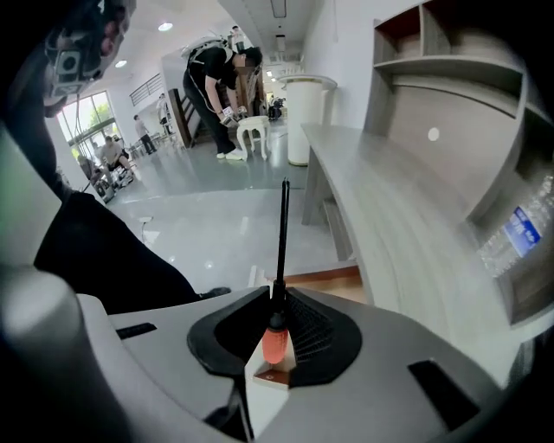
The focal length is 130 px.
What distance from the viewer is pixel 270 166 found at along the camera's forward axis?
1.187 metres

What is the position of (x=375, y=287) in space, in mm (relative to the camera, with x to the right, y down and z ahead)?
(84, 57, 90)

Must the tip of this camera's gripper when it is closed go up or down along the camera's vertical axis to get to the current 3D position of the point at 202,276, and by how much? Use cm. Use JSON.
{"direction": "down", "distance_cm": 33.2}

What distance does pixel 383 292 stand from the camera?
0.086 meters

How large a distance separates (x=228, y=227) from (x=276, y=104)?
4.760 meters

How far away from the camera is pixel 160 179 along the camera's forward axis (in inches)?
46.71

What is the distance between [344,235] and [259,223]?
66.3 centimetres

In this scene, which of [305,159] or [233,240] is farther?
[305,159]

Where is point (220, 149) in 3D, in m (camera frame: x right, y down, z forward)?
(-0.668, -0.840, 1.329)

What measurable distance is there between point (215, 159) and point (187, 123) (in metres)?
1.581

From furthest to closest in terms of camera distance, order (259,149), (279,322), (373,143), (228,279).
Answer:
(259,149) → (228,279) → (373,143) → (279,322)

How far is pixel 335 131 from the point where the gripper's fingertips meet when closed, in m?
0.643

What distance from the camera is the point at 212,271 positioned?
83.3 centimetres

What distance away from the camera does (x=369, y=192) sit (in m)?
0.173

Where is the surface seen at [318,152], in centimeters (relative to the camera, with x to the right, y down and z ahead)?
(9.8, -16.6, 28.5)

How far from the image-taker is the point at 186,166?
1.348 meters

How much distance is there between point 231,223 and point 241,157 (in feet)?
2.484

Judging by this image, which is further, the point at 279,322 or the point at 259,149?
the point at 259,149

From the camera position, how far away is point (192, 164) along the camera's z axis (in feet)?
4.471

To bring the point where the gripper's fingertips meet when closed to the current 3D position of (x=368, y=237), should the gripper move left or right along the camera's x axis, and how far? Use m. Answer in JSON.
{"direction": "right", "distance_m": 0.103}

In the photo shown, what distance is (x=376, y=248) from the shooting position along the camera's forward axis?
11.3 cm

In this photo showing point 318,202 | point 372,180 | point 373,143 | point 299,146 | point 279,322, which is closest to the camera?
point 279,322

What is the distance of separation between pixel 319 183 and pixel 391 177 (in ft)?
2.036

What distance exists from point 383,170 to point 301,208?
87.0 cm

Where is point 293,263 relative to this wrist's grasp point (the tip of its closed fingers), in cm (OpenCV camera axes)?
(11.2, 24.1, 78.4)

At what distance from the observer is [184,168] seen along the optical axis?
1.323 m
